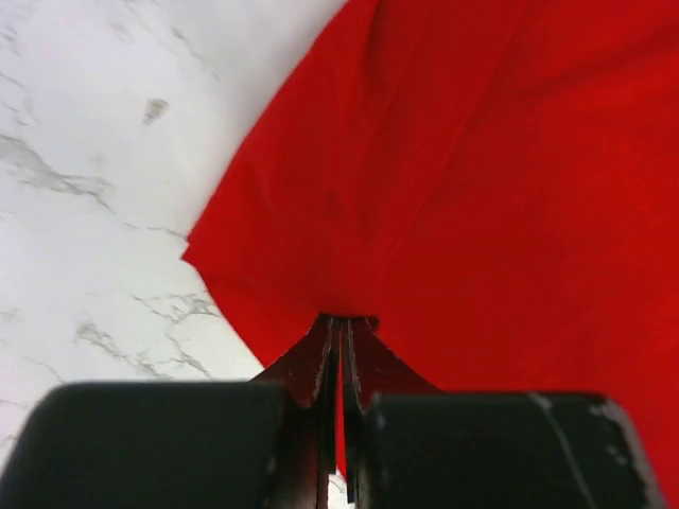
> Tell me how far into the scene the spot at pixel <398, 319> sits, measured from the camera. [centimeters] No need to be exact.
17 cm
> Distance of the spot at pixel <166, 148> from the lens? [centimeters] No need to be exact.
15 cm
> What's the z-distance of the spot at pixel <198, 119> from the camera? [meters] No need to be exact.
0.15 m
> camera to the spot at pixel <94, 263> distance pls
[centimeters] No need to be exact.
18 cm
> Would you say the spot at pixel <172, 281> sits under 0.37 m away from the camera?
yes
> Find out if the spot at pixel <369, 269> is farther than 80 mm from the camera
yes
